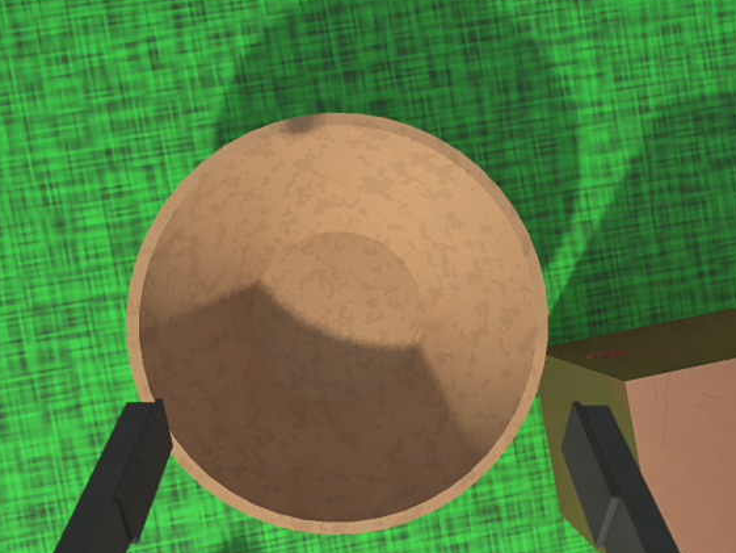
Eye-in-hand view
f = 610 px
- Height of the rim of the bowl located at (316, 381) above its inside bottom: 3.9 centimeters
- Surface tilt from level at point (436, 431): 56 deg
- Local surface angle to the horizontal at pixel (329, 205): 53 deg
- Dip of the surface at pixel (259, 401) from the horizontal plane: 53 deg
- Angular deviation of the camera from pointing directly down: 4 deg
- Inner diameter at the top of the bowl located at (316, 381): 10.8 centimeters
